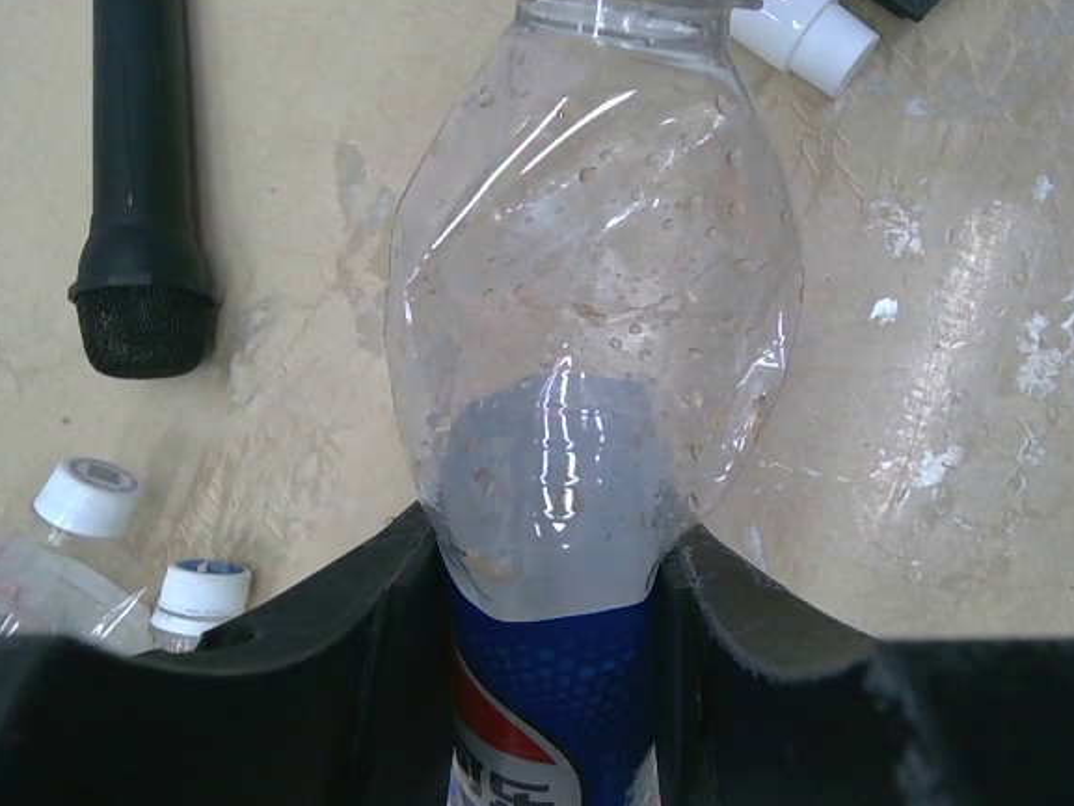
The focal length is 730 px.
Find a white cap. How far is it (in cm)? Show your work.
Pixel: (90, 497)
Opposite edges: (72, 532), (105, 461)
Span in pixels = sqrt((105 - 72)**2 + (532 - 461)**2) = 78 px
Actual span ~ 2.8 cm
Depth = focal length * actual span / span in pixels = 730 * 2.8 / 78 = 26.2 cm
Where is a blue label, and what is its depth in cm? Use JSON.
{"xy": [553, 693], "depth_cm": 9.7}
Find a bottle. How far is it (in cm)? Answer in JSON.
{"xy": [594, 293], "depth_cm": 8.6}
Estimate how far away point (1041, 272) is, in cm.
25.6
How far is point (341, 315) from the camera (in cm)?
29.9
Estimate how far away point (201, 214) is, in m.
0.31
